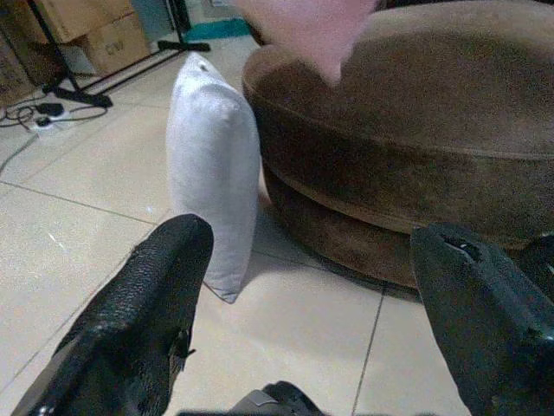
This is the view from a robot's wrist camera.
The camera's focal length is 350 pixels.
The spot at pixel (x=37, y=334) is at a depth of 67.6 cm.
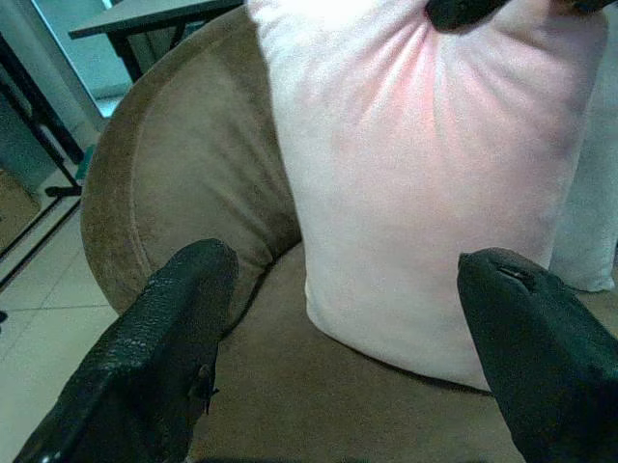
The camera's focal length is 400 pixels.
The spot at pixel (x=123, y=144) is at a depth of 51.9 cm.
